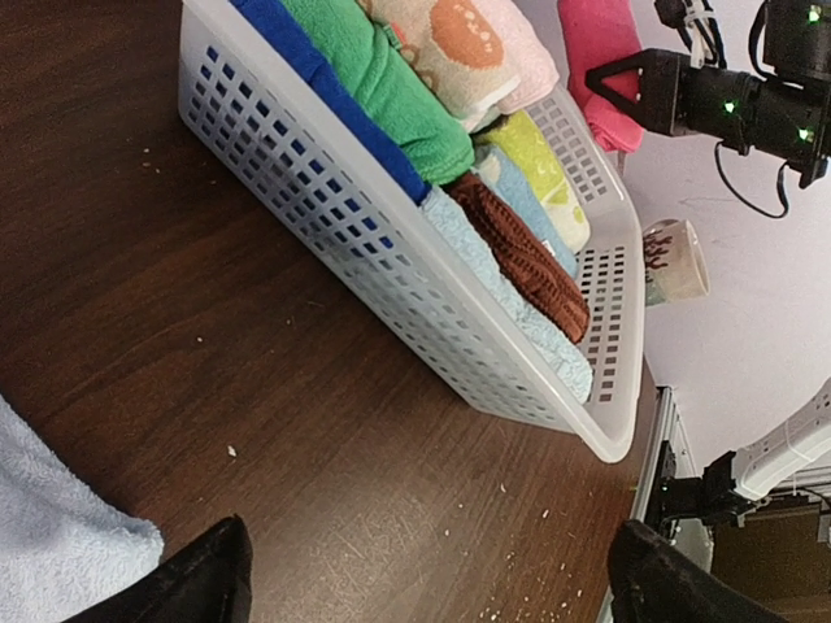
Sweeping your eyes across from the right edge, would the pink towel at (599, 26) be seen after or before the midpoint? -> before
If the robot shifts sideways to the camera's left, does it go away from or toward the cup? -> away from
